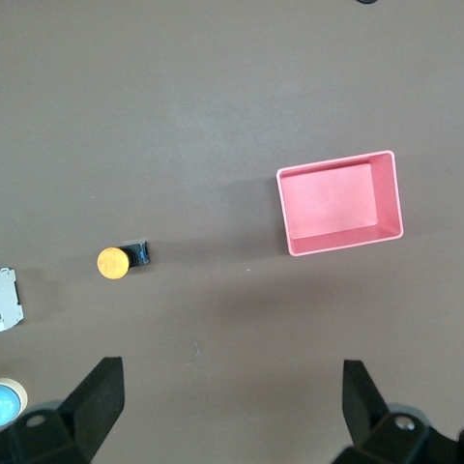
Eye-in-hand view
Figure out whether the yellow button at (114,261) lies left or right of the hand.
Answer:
Left, that's it.
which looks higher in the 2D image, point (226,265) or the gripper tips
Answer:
In the 2D image, point (226,265) appears higher than the gripper tips.
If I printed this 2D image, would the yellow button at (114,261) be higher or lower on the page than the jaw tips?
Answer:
In the 2D image, the yellow button at (114,261) appears higher than the jaw tips.
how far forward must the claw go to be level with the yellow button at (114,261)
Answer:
28.0 cm more.
